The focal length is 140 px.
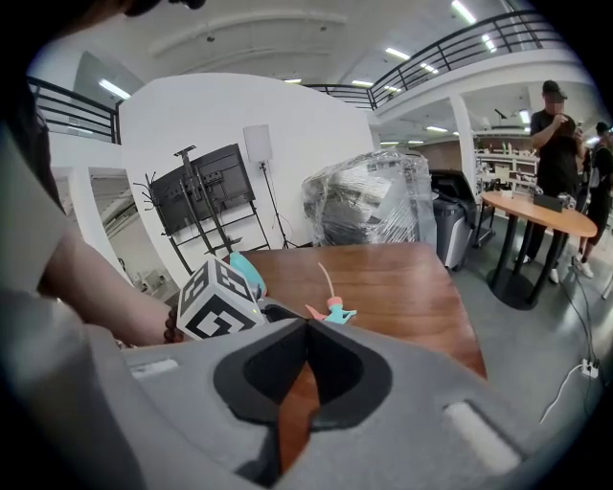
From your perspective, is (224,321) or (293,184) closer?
(224,321)

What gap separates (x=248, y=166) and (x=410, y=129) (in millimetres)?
4882

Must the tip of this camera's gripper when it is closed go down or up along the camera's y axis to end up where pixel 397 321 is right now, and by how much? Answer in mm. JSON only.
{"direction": "down", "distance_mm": 87}

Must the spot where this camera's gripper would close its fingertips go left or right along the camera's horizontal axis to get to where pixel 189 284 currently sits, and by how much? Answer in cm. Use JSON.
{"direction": "left", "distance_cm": 12.4}

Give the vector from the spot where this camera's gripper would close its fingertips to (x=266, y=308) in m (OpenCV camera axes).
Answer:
(-0.060, 0.050, 0.111)

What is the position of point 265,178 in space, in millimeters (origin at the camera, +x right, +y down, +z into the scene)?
(-494, -767, 1553)

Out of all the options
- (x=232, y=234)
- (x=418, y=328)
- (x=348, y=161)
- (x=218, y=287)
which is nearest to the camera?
(x=218, y=287)

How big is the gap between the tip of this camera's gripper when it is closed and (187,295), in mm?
115

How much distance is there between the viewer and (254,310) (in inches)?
5.20

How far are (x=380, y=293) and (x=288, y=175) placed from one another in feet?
5.63

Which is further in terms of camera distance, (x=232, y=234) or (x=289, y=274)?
(x=232, y=234)

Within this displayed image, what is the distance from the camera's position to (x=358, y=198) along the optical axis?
1.870ft

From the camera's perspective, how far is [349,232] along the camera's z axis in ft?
2.17

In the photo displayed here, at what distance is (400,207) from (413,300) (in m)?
0.48

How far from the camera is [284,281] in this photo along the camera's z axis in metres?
0.43

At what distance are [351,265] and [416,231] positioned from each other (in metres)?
0.51

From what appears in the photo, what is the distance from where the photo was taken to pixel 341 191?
0.59 m

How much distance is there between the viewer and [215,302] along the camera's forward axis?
106 millimetres

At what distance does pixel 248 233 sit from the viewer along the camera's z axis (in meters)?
1.70

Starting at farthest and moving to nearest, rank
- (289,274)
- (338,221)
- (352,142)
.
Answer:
(352,142) > (338,221) > (289,274)

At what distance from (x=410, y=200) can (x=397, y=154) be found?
8.72 inches

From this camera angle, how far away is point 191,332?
98 mm

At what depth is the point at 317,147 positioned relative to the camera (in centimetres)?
169.9

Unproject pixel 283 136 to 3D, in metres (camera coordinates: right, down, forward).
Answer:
(-0.310, -1.317, 1.506)

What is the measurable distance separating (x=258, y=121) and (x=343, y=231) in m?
1.72

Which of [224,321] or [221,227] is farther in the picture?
[221,227]

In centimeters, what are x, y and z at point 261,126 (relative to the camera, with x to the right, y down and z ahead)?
(-47.8, -121.3, 120.9)
